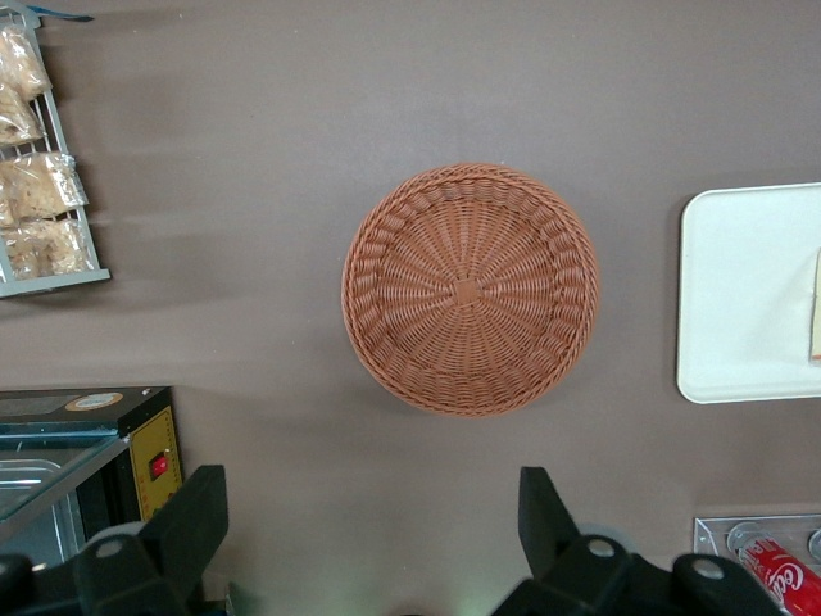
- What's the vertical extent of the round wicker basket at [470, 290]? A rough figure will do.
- Its top is 6 cm up.
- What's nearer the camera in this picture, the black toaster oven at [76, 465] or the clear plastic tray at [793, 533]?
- The black toaster oven is the nearer one.
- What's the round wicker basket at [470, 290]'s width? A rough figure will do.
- That'd be about 29 cm.
